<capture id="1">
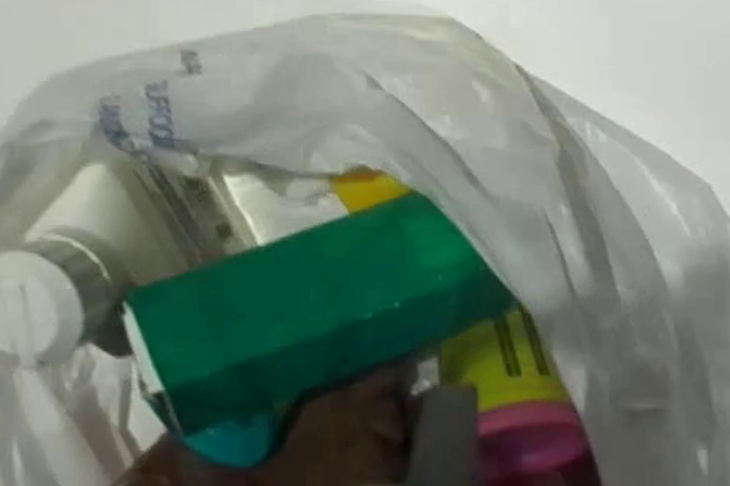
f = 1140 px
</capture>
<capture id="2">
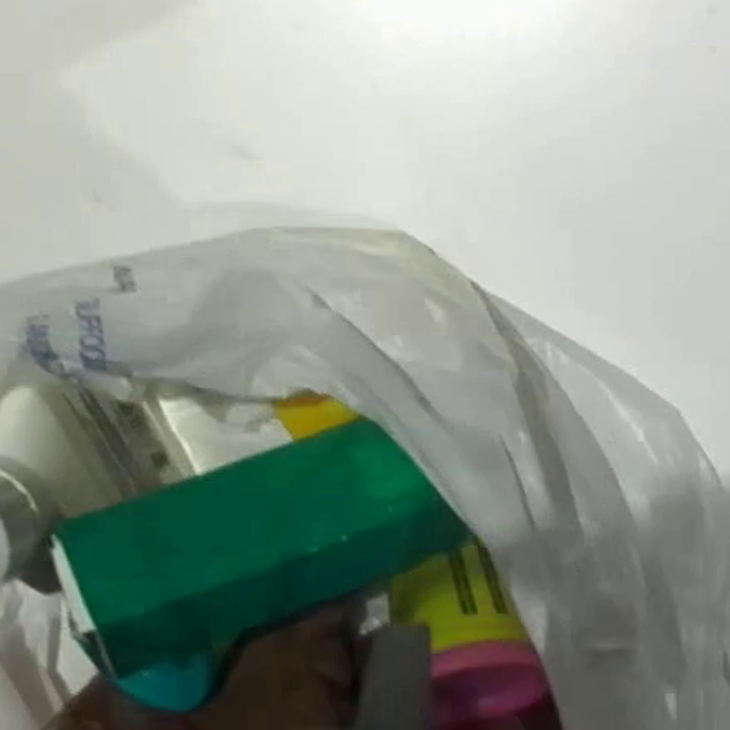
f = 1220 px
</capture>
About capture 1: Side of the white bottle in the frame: left.
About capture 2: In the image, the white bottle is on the left.
